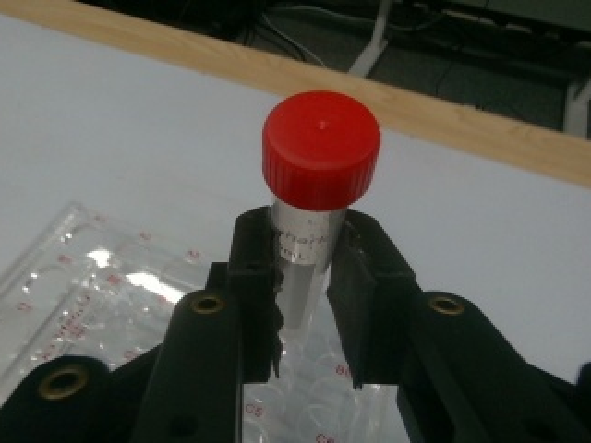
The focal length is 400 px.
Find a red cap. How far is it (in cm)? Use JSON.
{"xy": [322, 137], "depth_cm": 7.0}
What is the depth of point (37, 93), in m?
0.358
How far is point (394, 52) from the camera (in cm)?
163.0
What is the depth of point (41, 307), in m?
0.155
